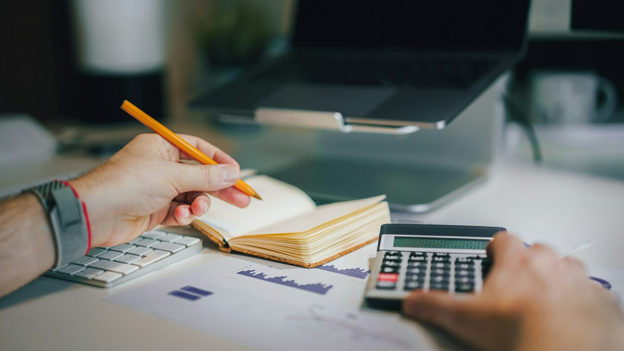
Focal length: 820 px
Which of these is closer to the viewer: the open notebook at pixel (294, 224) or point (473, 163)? open notebook at pixel (294, 224)
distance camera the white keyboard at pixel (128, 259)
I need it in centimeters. 59.7
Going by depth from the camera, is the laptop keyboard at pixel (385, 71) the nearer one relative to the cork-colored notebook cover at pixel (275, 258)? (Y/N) N
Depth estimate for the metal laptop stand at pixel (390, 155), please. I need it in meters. 0.882
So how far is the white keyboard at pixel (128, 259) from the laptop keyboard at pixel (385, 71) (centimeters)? 35.8
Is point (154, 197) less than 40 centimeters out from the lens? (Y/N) N
